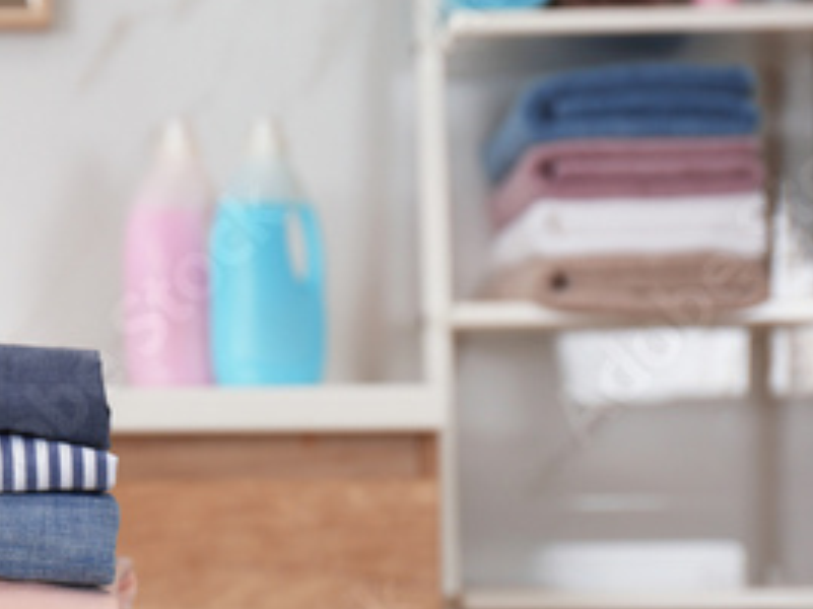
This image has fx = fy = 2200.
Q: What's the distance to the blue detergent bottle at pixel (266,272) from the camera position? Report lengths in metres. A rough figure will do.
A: 2.2m.
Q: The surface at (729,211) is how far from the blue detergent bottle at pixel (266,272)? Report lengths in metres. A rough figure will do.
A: 0.5m.
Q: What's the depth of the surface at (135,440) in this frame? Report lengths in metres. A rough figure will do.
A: 2.0m.
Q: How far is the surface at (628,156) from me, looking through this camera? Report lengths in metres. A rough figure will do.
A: 2.1m.
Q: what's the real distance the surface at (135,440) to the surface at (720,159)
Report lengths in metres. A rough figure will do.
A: 0.7m.
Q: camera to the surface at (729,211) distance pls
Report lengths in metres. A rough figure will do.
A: 2.1m.
